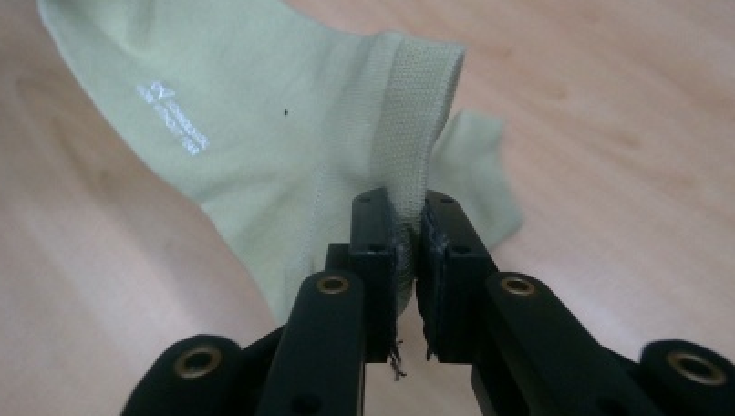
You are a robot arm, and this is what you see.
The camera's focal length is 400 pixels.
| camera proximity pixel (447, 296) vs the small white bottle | not in this picture |
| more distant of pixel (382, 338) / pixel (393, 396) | pixel (393, 396) |
